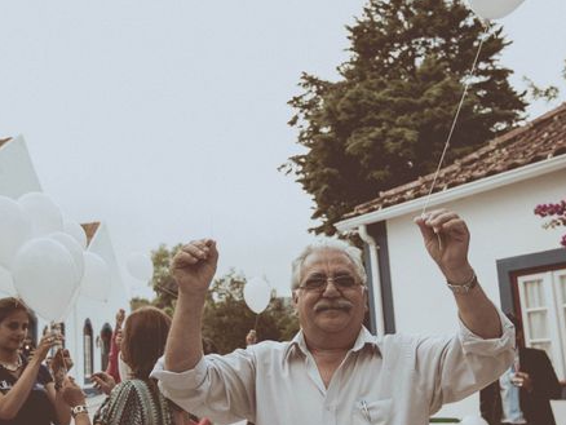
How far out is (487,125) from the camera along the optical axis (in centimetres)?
1775

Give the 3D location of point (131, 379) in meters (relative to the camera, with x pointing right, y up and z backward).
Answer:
(-0.66, -0.73, -2.88)

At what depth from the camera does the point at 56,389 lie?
3724mm

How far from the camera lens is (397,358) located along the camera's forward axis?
2088 millimetres

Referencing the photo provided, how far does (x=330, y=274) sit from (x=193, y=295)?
1.53 ft

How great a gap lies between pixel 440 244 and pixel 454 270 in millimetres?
92

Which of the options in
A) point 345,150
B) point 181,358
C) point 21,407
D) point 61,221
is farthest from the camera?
point 345,150

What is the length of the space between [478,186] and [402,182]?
9.95 metres

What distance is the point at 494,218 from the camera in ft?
23.9

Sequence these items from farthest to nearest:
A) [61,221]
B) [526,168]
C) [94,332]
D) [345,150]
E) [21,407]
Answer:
[94,332], [345,150], [526,168], [61,221], [21,407]

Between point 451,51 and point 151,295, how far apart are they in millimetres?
40122

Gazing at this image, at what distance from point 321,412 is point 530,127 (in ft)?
25.2

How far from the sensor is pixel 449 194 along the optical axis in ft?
25.0

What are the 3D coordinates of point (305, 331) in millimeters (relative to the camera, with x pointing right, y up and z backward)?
(76, -396, -2188)

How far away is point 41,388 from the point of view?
12.1 ft

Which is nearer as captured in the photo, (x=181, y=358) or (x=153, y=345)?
(x=181, y=358)

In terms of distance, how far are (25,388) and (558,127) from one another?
6692 millimetres

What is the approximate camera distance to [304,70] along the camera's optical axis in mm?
20004

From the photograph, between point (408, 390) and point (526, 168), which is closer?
point (408, 390)

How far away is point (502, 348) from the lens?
6.23 feet

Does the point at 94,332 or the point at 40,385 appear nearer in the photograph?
the point at 40,385

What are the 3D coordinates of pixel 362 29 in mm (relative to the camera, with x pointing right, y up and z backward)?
(2378, 5487, -19511)

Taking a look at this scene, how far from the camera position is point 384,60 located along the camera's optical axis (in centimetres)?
1925
